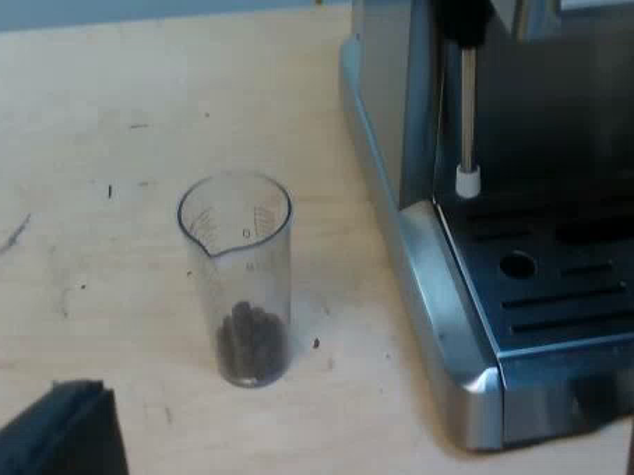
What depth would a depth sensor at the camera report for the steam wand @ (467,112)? About 40.8 centimeters from the camera.
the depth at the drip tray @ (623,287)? I'd say 42.4 centimeters.
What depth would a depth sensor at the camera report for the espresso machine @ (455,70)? 40.8 centimeters, roughly.
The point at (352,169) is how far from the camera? 57.4 centimeters or so.
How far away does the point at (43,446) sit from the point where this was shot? Close to 9.6 centimeters.
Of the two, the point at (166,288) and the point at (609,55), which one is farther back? The point at (166,288) sits farther back.
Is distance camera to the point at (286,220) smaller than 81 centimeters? Yes
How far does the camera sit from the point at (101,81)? The point at (101,81) sits about 64.8 centimeters away.
